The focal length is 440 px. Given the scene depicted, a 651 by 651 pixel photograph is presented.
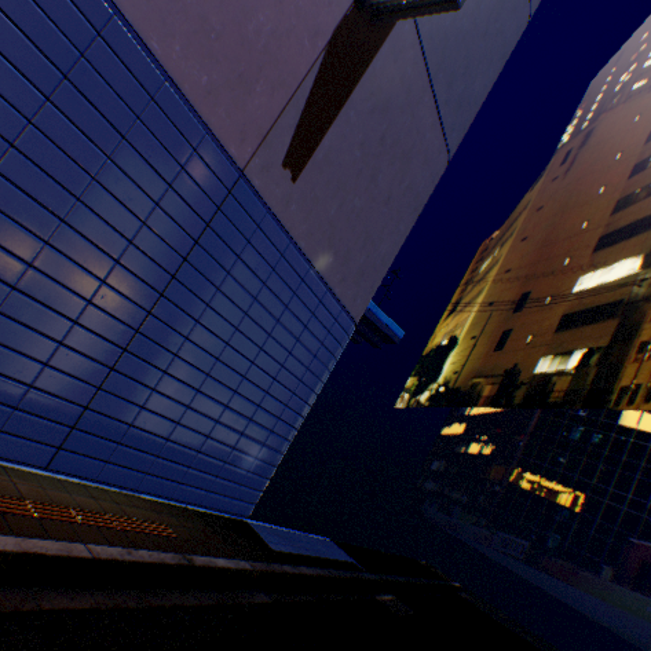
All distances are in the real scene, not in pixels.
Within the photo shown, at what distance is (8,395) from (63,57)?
338cm

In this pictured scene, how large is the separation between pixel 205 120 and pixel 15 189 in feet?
7.71

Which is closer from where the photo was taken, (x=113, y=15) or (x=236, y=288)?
(x=113, y=15)

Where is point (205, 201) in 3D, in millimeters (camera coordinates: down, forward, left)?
(-1590, 5682, 1563)

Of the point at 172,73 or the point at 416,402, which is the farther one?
the point at 416,402

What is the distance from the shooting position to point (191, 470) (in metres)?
6.80

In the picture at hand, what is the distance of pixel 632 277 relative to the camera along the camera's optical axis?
26.6 meters

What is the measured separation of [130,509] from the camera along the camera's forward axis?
5.32 meters

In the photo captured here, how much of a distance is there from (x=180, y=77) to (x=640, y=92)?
157 ft

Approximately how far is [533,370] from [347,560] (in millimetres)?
24005

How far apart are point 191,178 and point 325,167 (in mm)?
2615

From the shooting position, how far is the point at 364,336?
79263 millimetres

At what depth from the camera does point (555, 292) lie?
3349 cm

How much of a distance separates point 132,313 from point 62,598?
3.08 m

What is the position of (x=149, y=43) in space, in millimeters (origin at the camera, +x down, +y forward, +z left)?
(-2951, 4648, 1862)

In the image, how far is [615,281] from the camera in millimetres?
27739

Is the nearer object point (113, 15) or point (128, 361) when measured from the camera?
point (113, 15)

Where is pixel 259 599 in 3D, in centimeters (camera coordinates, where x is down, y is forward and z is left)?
(360, 555, 87)

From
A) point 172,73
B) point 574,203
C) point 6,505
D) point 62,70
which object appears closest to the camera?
point 6,505

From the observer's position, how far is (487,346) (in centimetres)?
3849

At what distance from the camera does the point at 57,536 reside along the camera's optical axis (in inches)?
147

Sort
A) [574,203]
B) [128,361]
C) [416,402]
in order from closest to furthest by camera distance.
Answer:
[128,361]
[574,203]
[416,402]

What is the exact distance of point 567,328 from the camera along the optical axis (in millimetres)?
29369
